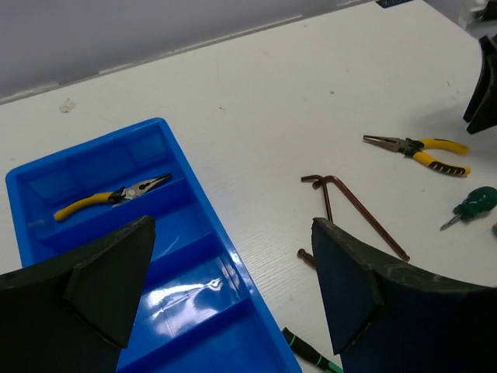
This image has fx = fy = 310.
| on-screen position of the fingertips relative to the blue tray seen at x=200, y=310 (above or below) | above |
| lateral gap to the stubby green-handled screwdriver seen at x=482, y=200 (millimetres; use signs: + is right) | 340 |
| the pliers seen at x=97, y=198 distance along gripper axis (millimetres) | 172 |
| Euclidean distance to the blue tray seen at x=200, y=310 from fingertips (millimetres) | 253 |
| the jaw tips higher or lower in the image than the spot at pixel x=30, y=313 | higher |
